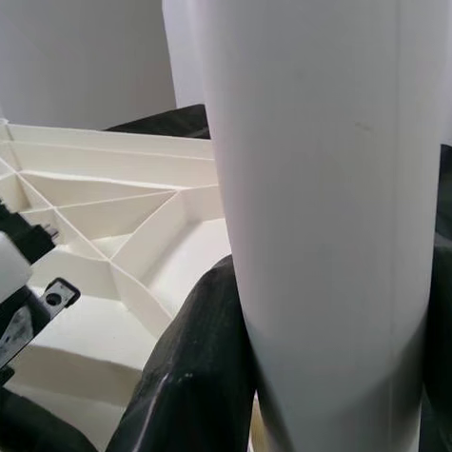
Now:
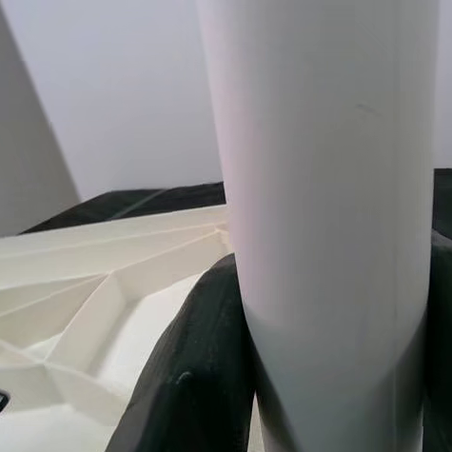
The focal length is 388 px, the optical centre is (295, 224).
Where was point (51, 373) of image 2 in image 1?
[113, 272]
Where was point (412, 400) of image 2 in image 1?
on the gripper
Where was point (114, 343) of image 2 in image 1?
[172, 259]
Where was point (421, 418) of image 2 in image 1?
on the gripper
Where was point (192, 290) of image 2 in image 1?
on the gripper
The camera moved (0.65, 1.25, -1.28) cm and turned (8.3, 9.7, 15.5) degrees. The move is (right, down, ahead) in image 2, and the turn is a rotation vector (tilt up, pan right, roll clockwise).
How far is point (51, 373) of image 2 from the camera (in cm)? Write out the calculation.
Same point in image 1: (113, 272)
Lens distortion: small
With the camera's turn undone = (113, 272) rotated by (-8.3, -9.7, -15.5) degrees = (47, 402)
Shift in y = 402 - 373 = 29 px
Pixels from centre = 402 - 224 = 178 px
Depth = (focal length * move down - pixels from centre * move ahead) / shift = (388 * 1.25 - 178 * (-1.28)) / 29 = (485 - (-227.84)) / 29 = 712.84 / 29 = 24.6 cm
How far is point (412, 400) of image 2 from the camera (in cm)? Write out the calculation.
Same point in image 1: it moves with the camera, so can't triangulate
Estimated depth ≈ 7.0 cm
